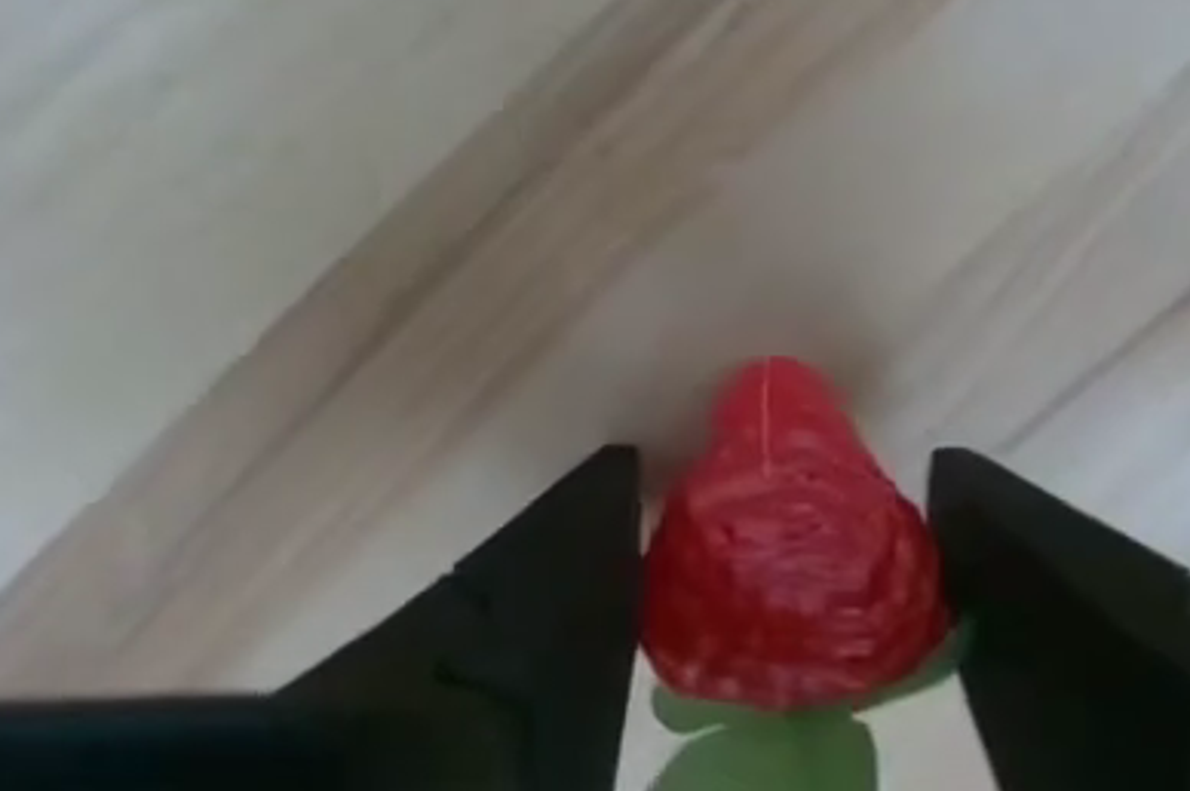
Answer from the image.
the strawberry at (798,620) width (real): 1.1 in
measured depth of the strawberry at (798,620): 3.6 in
